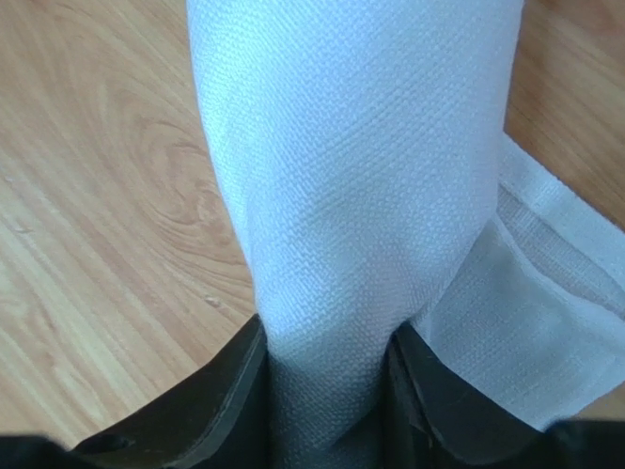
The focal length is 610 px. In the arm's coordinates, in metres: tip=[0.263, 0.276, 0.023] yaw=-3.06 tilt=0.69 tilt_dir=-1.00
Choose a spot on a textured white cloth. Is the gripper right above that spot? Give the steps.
Textured white cloth: at (403, 220)
Spot straight below the gripper: (341, 313)
Error right in the image ≈ 0.026 m
Error up in the image ≈ 0.035 m
Image right, in the arm's axes = (cos(yaw), sin(yaw)) = (cos(-3.06), sin(-3.06)) = (-0.997, -0.082)
Image up, in the arm's axes = (-sin(yaw), cos(yaw)) = (0.082, -0.997)
Move = error right × image right + error up × image up = 0.026 × (-0.997, -0.082) + 0.035 × (0.082, -0.997) = (-0.023, -0.037) m
New position = tip + move = (0.263, 0.276) + (-0.023, -0.037) = (0.240, 0.239) m
Distance to move = √((-0.023)² + (-0.037)²) = 0.044 m
Lined up (within 0.02 m)? 0.044 ≥ 0.02, so no
